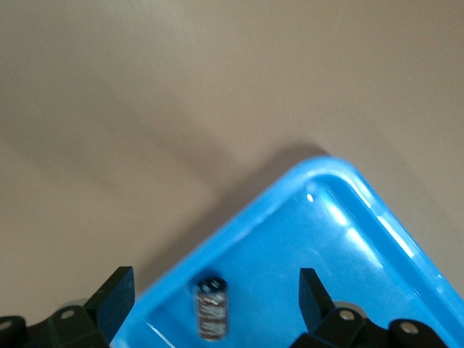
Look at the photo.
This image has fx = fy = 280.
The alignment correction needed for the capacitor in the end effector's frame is 9 millimeters to the left and 53 millimeters down.
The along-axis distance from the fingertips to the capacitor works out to 64 millimeters.
